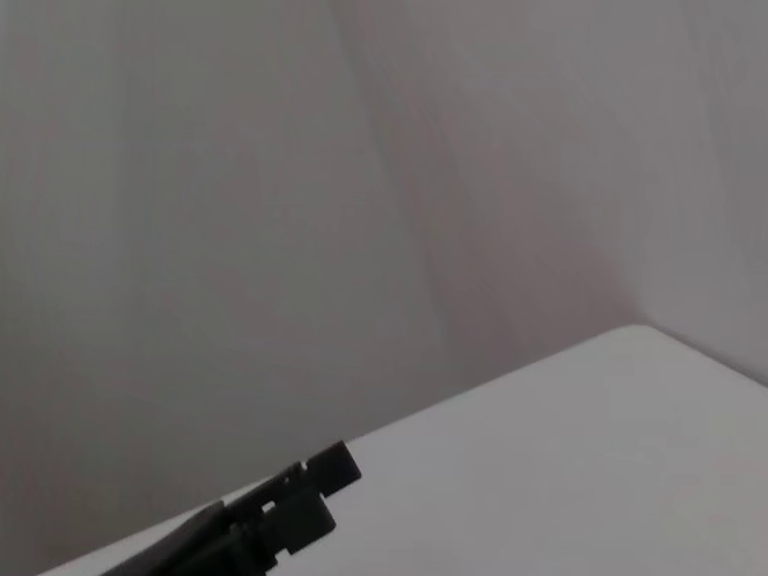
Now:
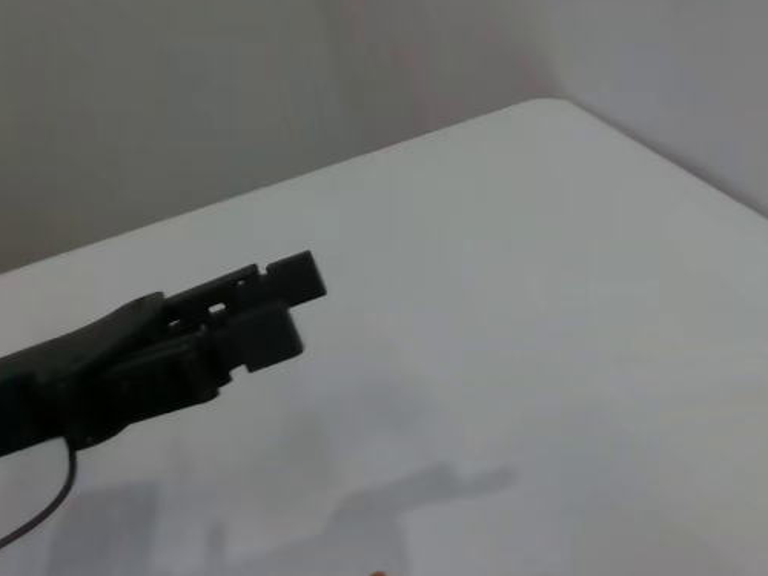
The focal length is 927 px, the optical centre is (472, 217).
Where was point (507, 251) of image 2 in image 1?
[606, 485]
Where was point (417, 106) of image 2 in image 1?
[508, 338]
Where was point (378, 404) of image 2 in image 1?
out of view
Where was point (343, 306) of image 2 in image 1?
[449, 552]
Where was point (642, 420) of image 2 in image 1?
out of view
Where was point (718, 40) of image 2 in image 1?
out of view
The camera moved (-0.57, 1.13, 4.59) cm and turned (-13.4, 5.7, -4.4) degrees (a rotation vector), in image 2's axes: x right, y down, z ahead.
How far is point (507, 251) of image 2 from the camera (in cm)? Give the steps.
Same point in image 1: (606, 485)
Lens distortion: small
Without the rotation = (606, 485) rotated by (13.4, -5.7, 4.4) degrees = (497, 265)
Disparity in y = 265 - 251 = 14 px
Pixels from centre = 265 - 217 = 48 px
Depth = (focal length · move down - pixels from centre · move ahead) / disparity = (927 · 1.13 - 48 · 4.59) / 14 = (1047.51 - 220.32) / 14 = 827.19 / 14 = 59.1 cm
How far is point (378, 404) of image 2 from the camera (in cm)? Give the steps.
Same point in image 1: out of view, so can't triangulate
Depth ≈ 49.8 cm
